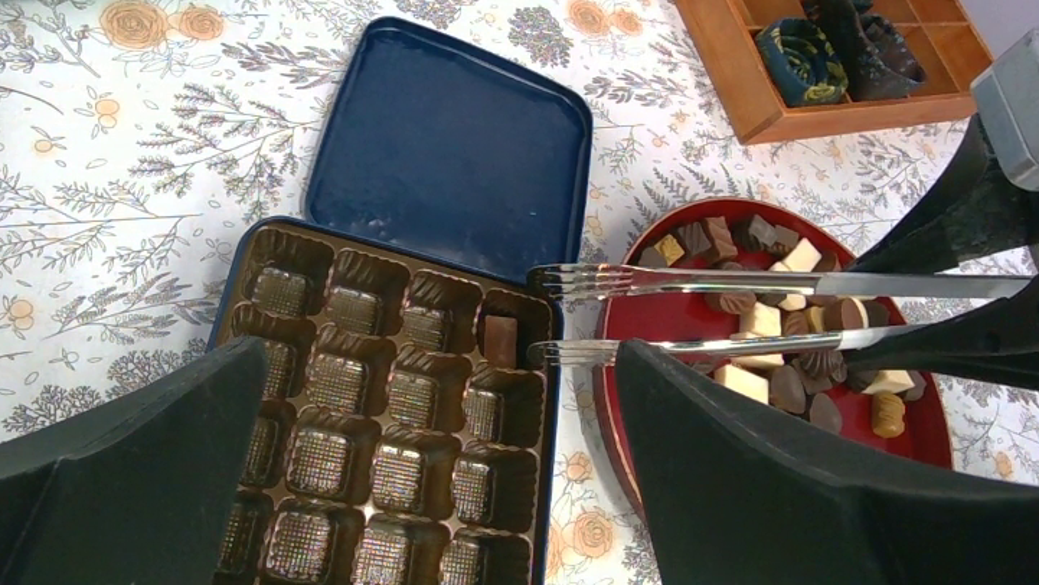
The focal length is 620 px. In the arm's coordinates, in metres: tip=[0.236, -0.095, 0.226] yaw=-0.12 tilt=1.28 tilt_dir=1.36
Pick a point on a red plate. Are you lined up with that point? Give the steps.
Red plate: at (665, 316)
Where the gripper would land if lowered vertically: (325, 450)
Gap right in the image ≈ 0.234 m
Gap up in the image ≈ 0.104 m
Image right, in the arm's axes = (cos(yaw), sin(yaw)) = (cos(-0.12), sin(-0.12)) = (0.993, -0.120)
Image up, in the arm's axes = (-sin(yaw), cos(yaw)) = (0.120, 0.993)
Move = gap right · image right + gap up · image up = 0.234 · (0.993, -0.120) + 0.104 · (0.120, 0.993) = (0.245, 0.075) m
Target = tip + move = (0.236, -0.095) + (0.245, 0.075) = (0.481, -0.020) m
Distance to move = √(0.245² + 0.075²) = 0.256 m
Lined up (within 0.02 m)? 0.256 ≥ 0.02, so no
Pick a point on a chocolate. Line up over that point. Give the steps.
Chocolate: at (788, 379)
Where the gripper would land if lowered vertically: (325, 450)
Gap right in the image ≈ 0.320 m
Gap up in the image ≈ 0.060 m
Image right, in the arm's axes = (cos(yaw), sin(yaw)) = (cos(-0.12), sin(-0.12)) = (0.993, -0.120)
Image up, in the arm's axes = (-sin(yaw), cos(yaw)) = (0.120, 0.993)
Move = gap right · image right + gap up · image up = 0.320 · (0.993, -0.120) + 0.060 · (0.120, 0.993) = (0.325, 0.021) m
Target = tip + move = (0.236, -0.095) + (0.325, 0.021) = (0.561, -0.074) m
Distance to move = √(0.325² + 0.021²) = 0.326 m
Lined up to begin with (within 0.02 m)? 0.326 ≥ 0.02, so no
